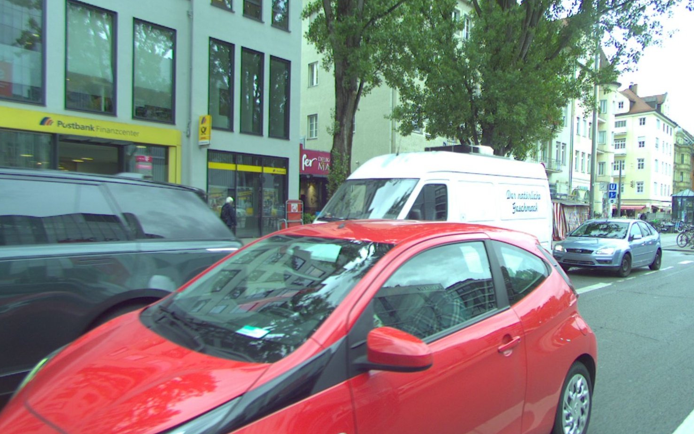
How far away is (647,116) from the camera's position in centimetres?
7580

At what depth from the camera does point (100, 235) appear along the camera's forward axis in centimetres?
331

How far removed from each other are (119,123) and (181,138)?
90.3 inches

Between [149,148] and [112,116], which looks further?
[149,148]

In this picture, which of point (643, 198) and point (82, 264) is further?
point (643, 198)

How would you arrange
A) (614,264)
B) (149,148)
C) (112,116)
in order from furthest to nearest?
(149,148) > (112,116) > (614,264)

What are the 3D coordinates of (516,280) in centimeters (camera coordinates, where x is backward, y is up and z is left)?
(-841, -109, -304)

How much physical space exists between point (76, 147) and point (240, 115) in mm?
6231

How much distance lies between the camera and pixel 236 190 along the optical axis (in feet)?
64.2

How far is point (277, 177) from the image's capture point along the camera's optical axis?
2235 centimetres

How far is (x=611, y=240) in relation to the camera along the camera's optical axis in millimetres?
12006

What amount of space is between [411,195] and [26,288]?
448 cm

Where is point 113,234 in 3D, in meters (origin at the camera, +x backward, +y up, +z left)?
(-3.45, -0.13, 1.75)

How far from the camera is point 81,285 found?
3.31m

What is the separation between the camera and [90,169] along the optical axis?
19.9 meters

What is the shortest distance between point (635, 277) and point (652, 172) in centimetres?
7646

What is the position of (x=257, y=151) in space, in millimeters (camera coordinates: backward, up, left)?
(-20016, 2733, 3894)

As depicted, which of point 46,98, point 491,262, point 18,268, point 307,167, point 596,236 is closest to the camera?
point 18,268

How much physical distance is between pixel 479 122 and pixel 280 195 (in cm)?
1013

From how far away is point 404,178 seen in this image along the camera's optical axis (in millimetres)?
6793

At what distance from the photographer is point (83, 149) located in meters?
17.3

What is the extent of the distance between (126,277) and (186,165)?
15.5 m
